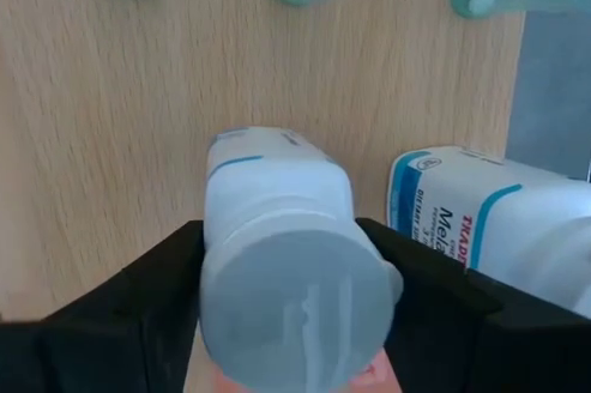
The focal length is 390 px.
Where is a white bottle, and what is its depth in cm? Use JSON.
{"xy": [302, 286], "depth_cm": 7.2}
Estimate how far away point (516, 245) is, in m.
0.101
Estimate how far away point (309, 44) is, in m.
0.145
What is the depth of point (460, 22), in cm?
15.0
